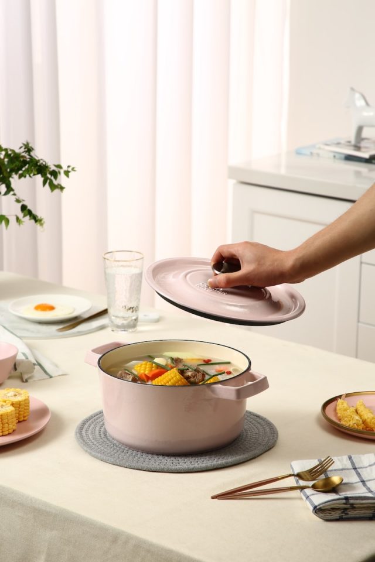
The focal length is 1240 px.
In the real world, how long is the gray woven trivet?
0.29m
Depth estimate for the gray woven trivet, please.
1.84m
